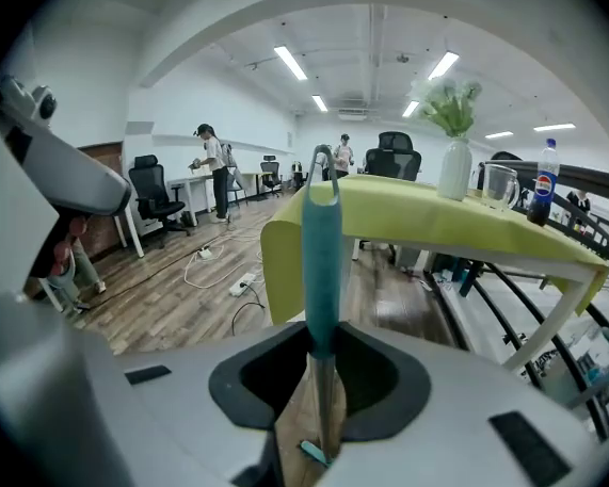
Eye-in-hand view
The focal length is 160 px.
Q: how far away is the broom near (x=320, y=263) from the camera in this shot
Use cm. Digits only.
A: 8.7
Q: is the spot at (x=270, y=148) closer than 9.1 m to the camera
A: Yes
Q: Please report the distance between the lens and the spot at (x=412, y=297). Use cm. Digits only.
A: 97.2
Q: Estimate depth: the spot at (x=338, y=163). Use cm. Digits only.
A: 337.9
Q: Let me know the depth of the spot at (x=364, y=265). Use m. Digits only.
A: 1.388
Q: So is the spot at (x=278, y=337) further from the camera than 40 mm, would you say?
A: Yes
